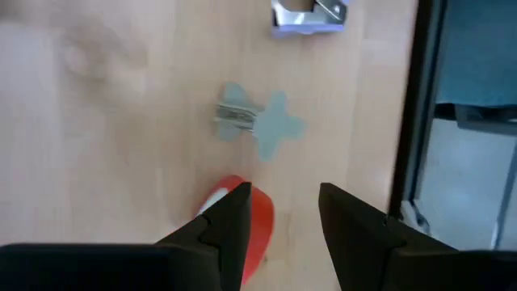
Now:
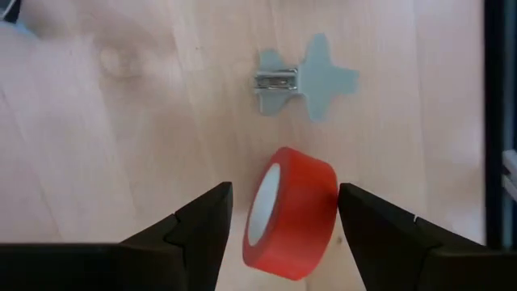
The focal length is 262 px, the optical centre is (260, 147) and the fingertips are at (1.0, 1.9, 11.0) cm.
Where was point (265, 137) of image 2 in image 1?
[215, 160]
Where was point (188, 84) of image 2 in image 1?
[151, 98]
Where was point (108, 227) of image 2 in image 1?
[35, 225]
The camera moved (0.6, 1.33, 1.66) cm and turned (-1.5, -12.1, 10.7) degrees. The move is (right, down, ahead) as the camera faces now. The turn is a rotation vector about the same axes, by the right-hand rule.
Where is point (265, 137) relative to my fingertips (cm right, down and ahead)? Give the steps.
Match in image 1: (215, 160)
Lens distortion: small
With the camera's turn undone = (215, 160) rotated by (1.5, 12.1, -10.7) degrees = (273, 156)
Disparity in y = 156 - 137 = 19 px
Pixels from centre = 156 - 147 = 9 px
Depth = (focal length * move down - pixels from centre * move ahead) / disparity = (262 * 1.33 - 9 * 1.66) / 19 = (348.46 - 14.94) / 19 = 333.52 / 19 = 17.6 cm
Right of the camera = (x - centre x) * depth / focal length = (265 - 260) * 17.6 / 262 = 0.3 cm
Down from the camera = (y - centre y) * depth / focal length = (137 - 147) * 17.6 / 262 = -0.7 cm
From the fingertips = (right, down, depth) - fingertips = (0.3, -0.7, 17.6) - (1.0, 1.9, 11.0) = (-0.7, -2.6, 6.6) cm
If I closed now, would that point be between the fingertips? no
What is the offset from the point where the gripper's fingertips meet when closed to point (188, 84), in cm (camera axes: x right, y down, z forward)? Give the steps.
Match in image 1: (151, 98)
Lens distortion: small
With the camera's turn undone = (151, 98) rotated by (1.5, 12.1, -10.7) degrees = (204, 109)
Disparity in y = 109 - 84 = 25 px
Pixels from centre = 109 - 147 = -38 px
Depth = (focal length * move down - pixels from centre * move ahead) / disparity = (262 * 1.33 - (-38) * 1.66) / 25 = (348.46 - (-63.08)) / 25 = 411.54 / 25 = 16.5 cm
Right of the camera = (x - centre x) * depth / focal length = (188 - 260) * 16.5 / 262 = -4.5 cm
Down from the camera = (y - centre y) * depth / focal length = (84 - 147) * 16.5 / 262 = -4.0 cm
From the fingertips = (right, down, depth) - fingertips = (-4.5, -4.0, 16.5) - (1.0, 1.9, 11.0) = (-5.5, -5.9, 5.5) cm
If I closed now, would that point be between the fingertips? no
